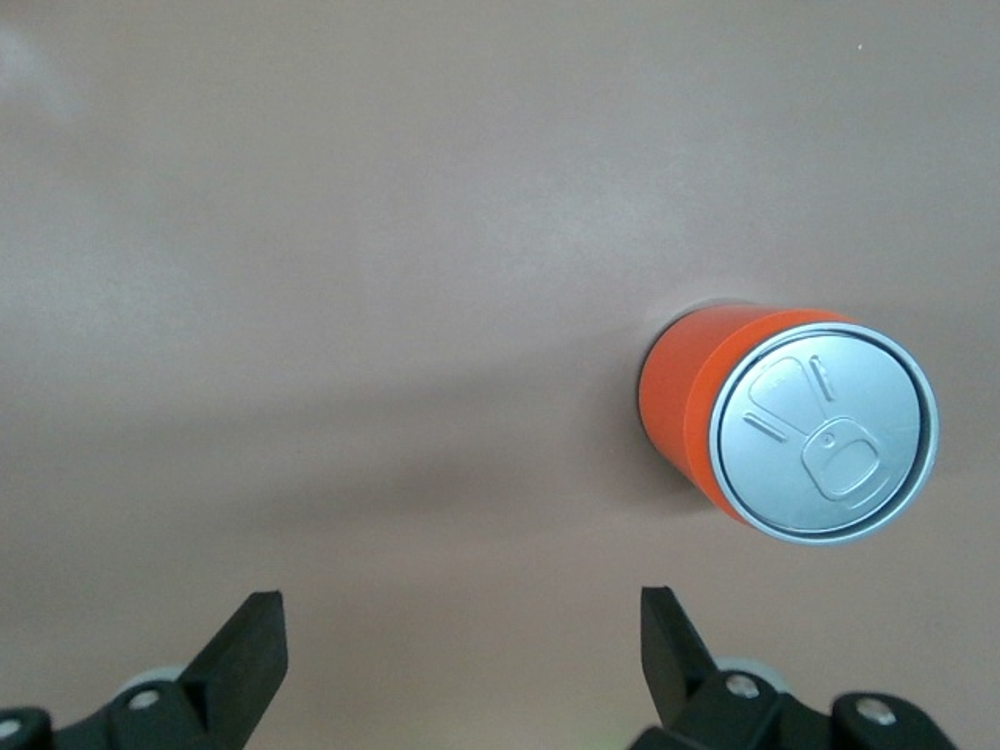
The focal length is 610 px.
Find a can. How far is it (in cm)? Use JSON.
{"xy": [797, 414], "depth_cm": 43.4}
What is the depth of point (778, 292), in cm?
61.9
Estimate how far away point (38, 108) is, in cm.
59.9
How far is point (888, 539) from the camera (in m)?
0.66
